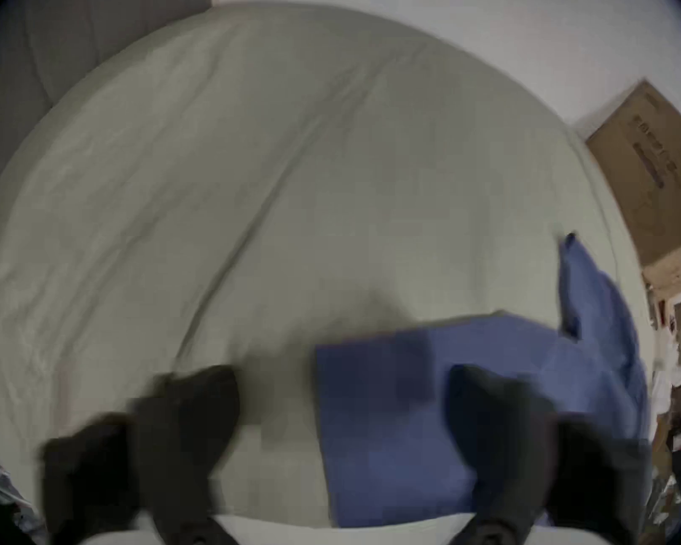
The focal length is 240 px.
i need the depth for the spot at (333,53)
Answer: Around 209 mm.
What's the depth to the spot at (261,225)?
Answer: Estimated at 113 mm.
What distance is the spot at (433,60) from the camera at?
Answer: I'd say 278 mm.
